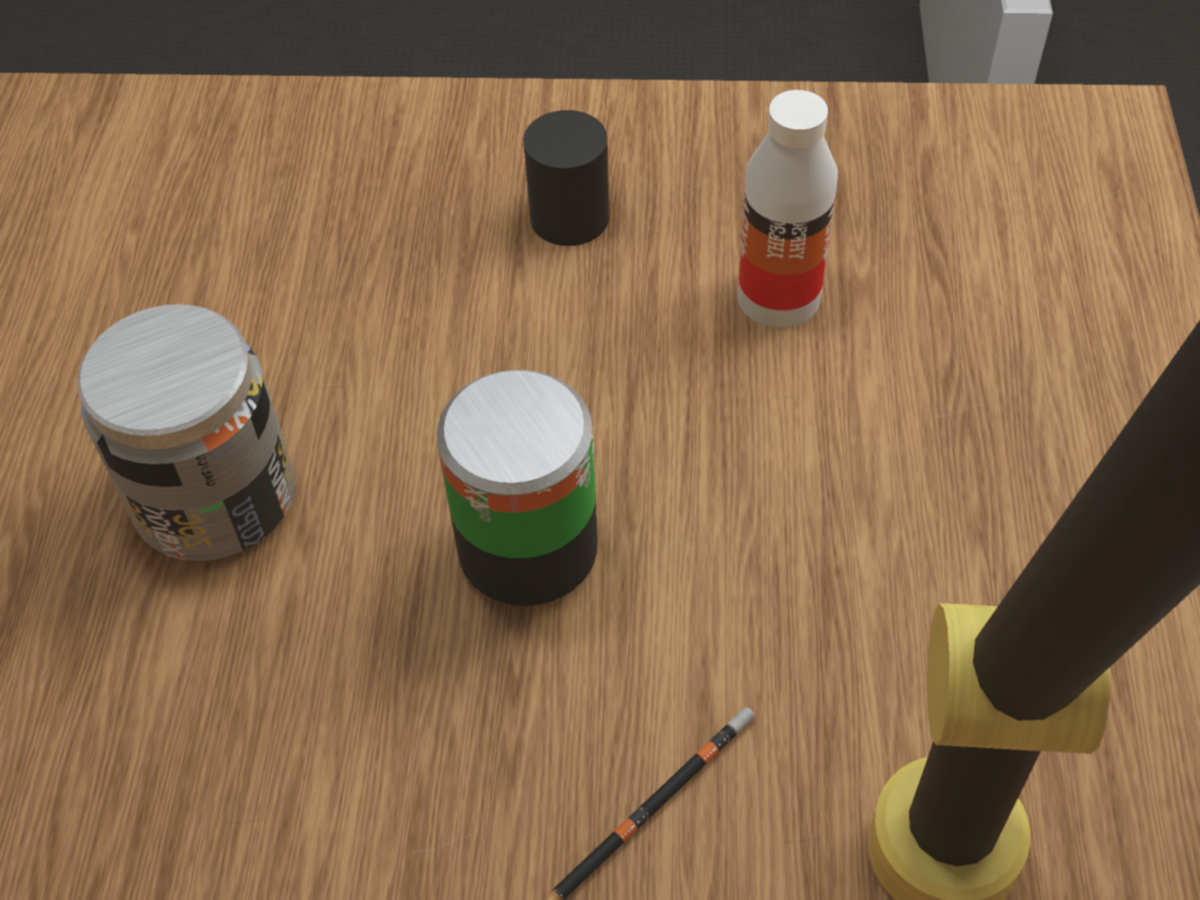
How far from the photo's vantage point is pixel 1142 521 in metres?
0.367

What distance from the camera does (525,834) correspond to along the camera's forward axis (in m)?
0.717

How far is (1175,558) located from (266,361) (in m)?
0.621

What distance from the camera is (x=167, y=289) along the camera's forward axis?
0.926 m

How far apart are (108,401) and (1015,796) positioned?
0.449 meters

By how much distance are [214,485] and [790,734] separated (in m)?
0.309

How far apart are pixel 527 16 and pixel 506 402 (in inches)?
75.42

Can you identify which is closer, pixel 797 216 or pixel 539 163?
pixel 797 216

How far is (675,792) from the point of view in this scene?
0.723 m

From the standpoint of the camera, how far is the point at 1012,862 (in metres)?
0.667

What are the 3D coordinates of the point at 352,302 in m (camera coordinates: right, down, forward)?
(-0.148, -0.089, 0.916)

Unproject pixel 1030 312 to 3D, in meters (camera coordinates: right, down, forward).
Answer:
(0.253, -0.081, 0.899)

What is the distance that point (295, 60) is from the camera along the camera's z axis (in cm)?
246.3

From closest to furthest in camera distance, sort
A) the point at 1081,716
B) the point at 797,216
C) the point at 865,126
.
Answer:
the point at 1081,716
the point at 797,216
the point at 865,126

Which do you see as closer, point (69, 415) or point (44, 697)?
point (44, 697)

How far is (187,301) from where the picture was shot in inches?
36.21

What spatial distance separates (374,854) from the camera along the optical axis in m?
0.713
